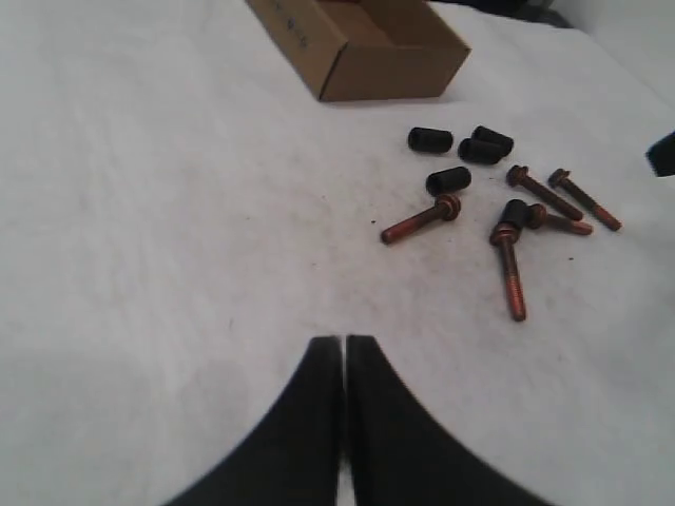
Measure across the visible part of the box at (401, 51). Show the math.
True span ≈ 16.4 cm
Endpoints: (280, 51), (469, 51)
Span in the image = 469 - 280 = 189 px
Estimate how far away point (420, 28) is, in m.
0.493
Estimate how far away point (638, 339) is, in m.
0.371
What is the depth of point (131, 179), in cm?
28.2
